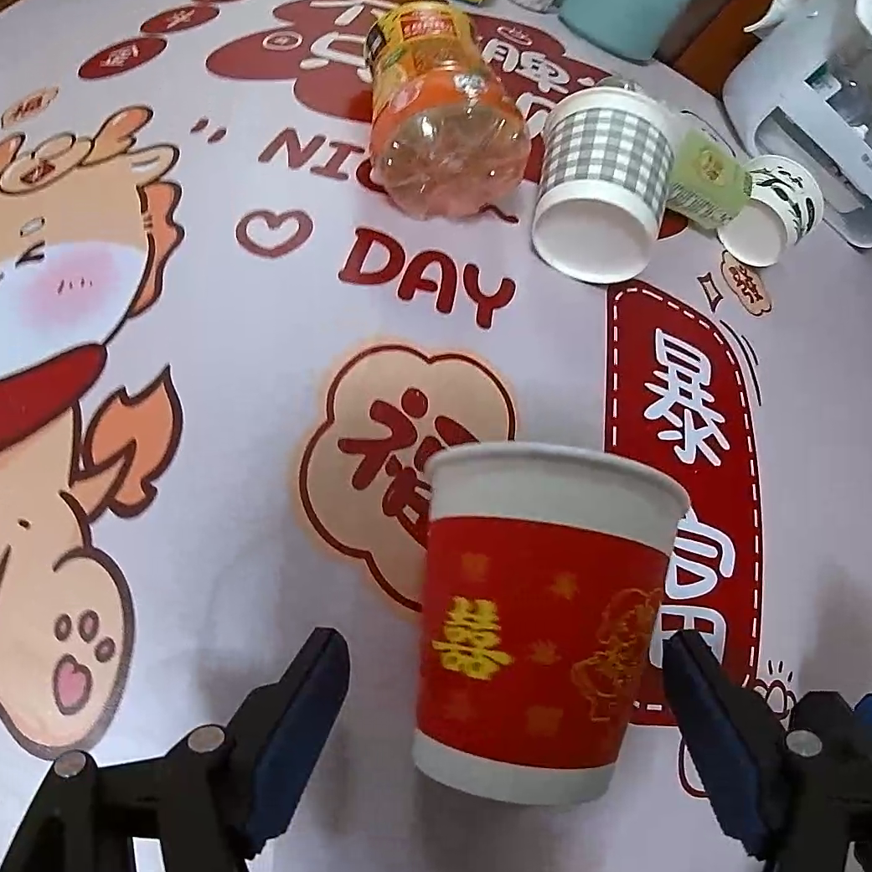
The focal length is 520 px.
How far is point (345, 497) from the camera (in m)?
0.15
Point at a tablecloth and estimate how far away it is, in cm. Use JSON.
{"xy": [235, 340], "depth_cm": 15.0}
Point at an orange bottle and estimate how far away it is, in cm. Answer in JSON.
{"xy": [445, 114], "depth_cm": 14.6}
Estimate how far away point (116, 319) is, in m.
0.13
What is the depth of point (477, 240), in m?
0.20
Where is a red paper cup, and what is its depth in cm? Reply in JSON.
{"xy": [537, 625], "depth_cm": 10.3}
